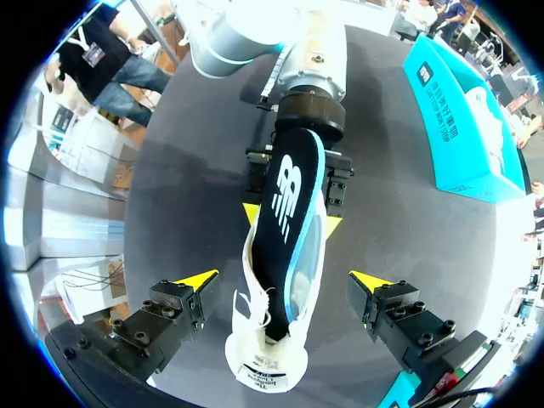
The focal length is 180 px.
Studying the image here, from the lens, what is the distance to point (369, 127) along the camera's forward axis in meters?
0.275

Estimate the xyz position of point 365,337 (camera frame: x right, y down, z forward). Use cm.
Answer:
(14.3, 22.5, 23.0)

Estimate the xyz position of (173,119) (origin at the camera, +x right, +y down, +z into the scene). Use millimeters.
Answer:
(-243, -197, 302)

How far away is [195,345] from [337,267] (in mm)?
313

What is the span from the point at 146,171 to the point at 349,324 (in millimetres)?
485

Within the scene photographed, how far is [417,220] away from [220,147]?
36.9 cm

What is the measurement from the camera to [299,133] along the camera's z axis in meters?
0.126

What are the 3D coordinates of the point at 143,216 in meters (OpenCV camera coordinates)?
(-0.284, 0.015, 0.278)

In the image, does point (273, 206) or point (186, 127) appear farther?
point (186, 127)

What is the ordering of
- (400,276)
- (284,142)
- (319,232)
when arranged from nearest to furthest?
(284,142) → (319,232) → (400,276)

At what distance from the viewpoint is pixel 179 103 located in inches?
12.14

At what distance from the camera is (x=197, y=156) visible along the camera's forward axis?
0.285 m

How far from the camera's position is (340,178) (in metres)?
0.211

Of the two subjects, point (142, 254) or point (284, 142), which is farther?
point (142, 254)

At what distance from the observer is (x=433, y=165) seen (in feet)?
0.851

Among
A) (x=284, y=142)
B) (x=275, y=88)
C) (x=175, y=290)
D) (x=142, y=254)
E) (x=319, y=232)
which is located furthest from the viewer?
(x=142, y=254)

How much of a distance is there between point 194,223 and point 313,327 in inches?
10.22

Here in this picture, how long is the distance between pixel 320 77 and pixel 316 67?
0.049 ft

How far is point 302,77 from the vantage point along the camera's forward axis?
173 mm

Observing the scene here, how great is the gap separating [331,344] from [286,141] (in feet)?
1.022

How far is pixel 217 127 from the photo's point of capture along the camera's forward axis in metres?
0.291

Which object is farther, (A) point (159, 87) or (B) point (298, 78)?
(A) point (159, 87)

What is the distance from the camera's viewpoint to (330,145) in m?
0.179
